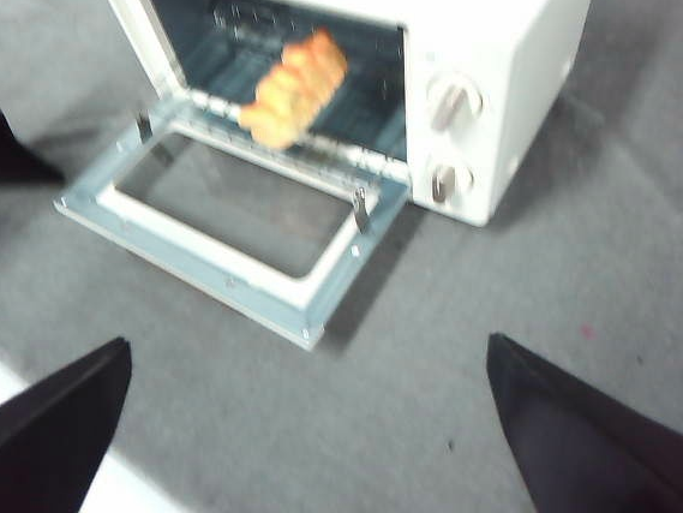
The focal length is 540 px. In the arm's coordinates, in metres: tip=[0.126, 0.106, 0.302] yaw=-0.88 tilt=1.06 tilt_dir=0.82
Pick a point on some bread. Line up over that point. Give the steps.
Bread: at (293, 85)
Spot straight below the gripper: below the picture
Gap right in the picture ~ -0.045 m
Gap up in the picture ~ 0.298 m
Picture right, in the arm's axes = (cos(yaw), sin(yaw)) = (cos(-0.88), sin(-0.88)) = (0.637, -0.771)
Picture up, in the arm's axes = (-sin(yaw), cos(yaw)) = (0.771, 0.637)
Move = gap right * picture right + gap up * picture up = -0.045 * (0.637, -0.771) + 0.298 * (0.771, 0.637) = (0.201, 0.225) m
Goal = tip + move = (0.126, 0.106) + (0.201, 0.225) = (0.327, 0.331) m
Length of the move = sqrt(0.201**2 + 0.225**2) = 0.302 m
Lined up already (within 0.02 m)? 0.302 >= 0.02, so no
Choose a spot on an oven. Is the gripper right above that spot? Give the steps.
Oven: at (491, 9)
Spot straight below the gripper: below the picture
Gap right in the picture ~ 0.091 m
Gap up in the picture ~ 0.240 m
Picture right, in the arm's axes = (cos(yaw), sin(yaw)) = (cos(-0.88), sin(-0.88)) = (0.637, -0.771)
Picture up, in the arm's axes = (-sin(yaw), cos(yaw)) = (0.771, 0.637)
Move = gap right * picture right + gap up * picture up = 0.091 * (0.637, -0.771) + 0.240 * (0.771, 0.637) = (0.243, 0.083) m
Goal = tip + move = (0.126, 0.106) + (0.243, 0.083) = (0.369, 0.189) m
Length of the move = sqrt(0.243**2 + 0.083**2) = 0.257 m
Lined up (within 0.02 m)? 0.257 >= 0.02, so no
